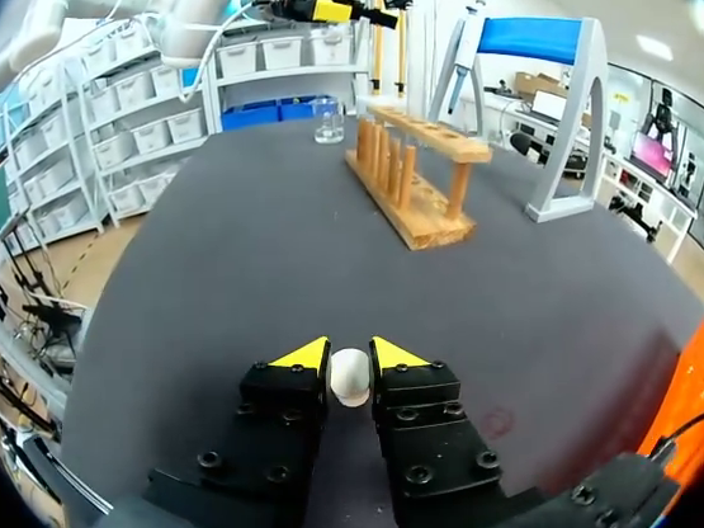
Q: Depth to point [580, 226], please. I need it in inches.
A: About 9.7 in.
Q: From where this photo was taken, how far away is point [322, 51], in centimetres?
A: About 140.8 cm.
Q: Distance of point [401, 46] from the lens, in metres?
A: About 1.567 m.
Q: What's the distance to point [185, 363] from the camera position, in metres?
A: About 0.135 m.
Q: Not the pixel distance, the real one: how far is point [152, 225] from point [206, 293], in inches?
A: About 6.7 in.
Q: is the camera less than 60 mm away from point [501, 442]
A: No.
